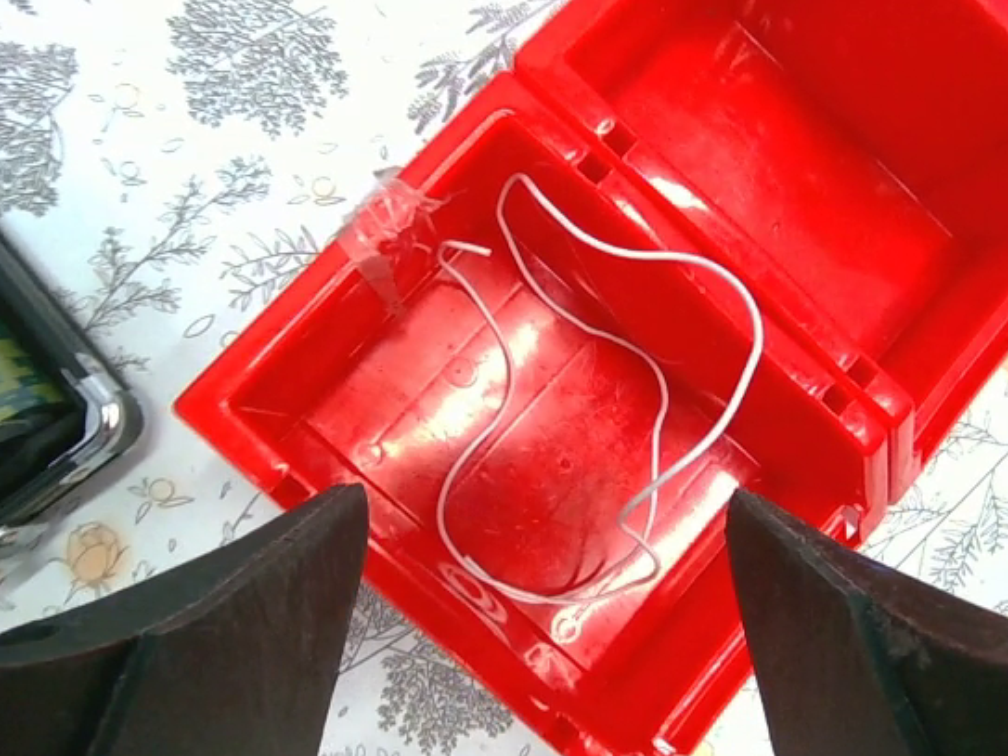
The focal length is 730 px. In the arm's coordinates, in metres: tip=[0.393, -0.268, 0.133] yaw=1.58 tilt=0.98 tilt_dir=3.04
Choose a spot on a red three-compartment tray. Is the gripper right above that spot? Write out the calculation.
Red three-compartment tray: at (904, 147)
Going straight down, the gripper lands at: (503, 497)
Offset right in the picture ≈ 0.149 m
Offset up in the picture ≈ 0.133 m
Picture right, in the arm's axes = (cos(yaw), sin(yaw)) = (cos(1.58), sin(1.58)) = (-0.009, 1.000)
Picture up, in the arm's axes = (-sin(yaw), cos(yaw)) = (-1.000, -0.009)
Move = offset right · picture right + offset up · picture up = 0.149 · (-0.009, 1.000) + 0.133 · (-1.000, -0.009) = (-0.134, 0.148) m
Target = tip + move = (0.393, -0.268) + (-0.134, 0.148) = (0.259, -0.120) m
Length of the move = √((-0.134)² + 0.148²) = 0.200 m
Lined up (within 0.02 m)? 0.200 ≥ 0.02, so no
